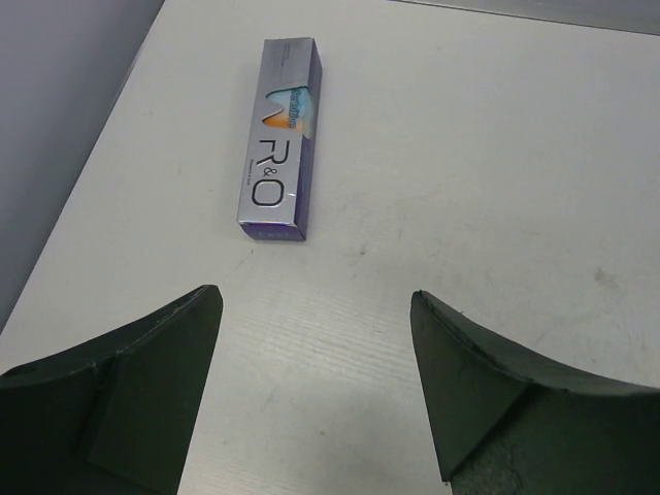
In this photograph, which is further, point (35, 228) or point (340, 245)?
point (35, 228)

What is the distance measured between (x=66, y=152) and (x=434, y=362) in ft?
1.507

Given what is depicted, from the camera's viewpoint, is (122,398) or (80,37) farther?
(80,37)

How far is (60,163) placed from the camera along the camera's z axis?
1.389ft

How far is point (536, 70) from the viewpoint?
15.23 inches

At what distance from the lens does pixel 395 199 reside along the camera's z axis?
0.357m

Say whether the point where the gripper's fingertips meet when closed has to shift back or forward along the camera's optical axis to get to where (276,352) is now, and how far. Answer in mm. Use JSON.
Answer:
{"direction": "forward", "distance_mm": 175}

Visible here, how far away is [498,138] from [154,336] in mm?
357

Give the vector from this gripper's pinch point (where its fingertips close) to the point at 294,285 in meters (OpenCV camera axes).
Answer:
(-0.023, 0.011, 0.191)

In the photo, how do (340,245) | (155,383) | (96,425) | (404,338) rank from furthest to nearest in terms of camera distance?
(340,245), (404,338), (155,383), (96,425)

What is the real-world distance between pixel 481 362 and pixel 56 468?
78mm

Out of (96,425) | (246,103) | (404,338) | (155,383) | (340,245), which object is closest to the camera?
(96,425)

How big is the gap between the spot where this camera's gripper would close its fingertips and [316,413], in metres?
0.190

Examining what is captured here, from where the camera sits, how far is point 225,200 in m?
0.372

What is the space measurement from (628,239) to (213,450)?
0.370 m

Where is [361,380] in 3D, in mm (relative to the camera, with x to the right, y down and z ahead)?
(26, 98, 312)

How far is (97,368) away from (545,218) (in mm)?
352

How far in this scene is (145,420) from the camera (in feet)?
0.299

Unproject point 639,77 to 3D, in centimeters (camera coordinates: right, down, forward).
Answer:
(29.1, -16.3, 37.4)

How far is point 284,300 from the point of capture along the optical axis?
13.27 inches

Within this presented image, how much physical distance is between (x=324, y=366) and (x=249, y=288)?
91 millimetres

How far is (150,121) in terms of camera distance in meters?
0.408

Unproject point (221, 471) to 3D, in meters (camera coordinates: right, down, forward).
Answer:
(-0.079, 0.164, 0.300)

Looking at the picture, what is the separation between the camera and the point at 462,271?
1.088 ft

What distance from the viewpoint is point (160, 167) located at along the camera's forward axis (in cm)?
39.0

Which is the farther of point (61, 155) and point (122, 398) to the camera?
point (61, 155)

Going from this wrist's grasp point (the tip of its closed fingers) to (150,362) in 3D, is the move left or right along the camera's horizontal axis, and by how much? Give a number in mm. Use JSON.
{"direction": "left", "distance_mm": 36}
